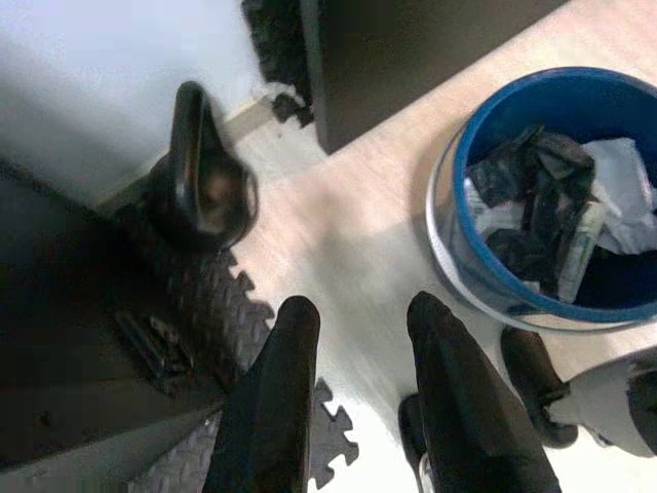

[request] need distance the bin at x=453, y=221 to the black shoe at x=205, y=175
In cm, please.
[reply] 33.9
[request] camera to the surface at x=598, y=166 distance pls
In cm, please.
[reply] 53.1
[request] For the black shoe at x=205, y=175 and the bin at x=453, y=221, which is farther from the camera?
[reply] black shoe
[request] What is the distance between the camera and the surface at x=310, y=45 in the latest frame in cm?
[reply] 50.9
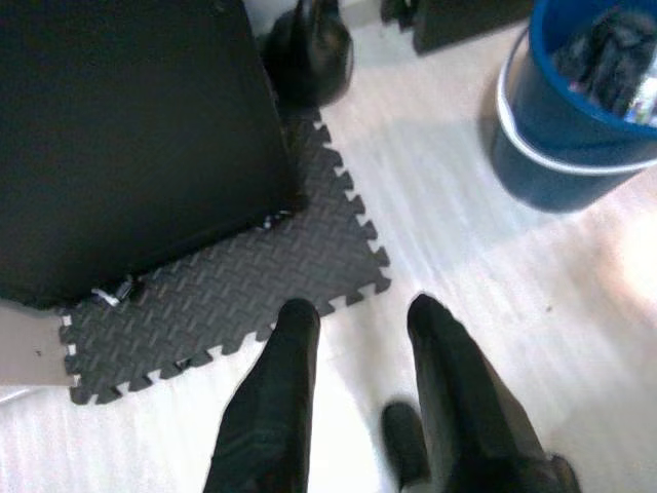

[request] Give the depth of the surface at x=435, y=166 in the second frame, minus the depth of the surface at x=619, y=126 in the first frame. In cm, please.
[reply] 24.0
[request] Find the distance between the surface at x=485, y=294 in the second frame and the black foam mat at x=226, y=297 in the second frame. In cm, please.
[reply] 44.1
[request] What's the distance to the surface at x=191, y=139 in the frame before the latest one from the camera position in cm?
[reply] 52.9
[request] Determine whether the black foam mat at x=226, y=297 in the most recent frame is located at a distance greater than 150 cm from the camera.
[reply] No
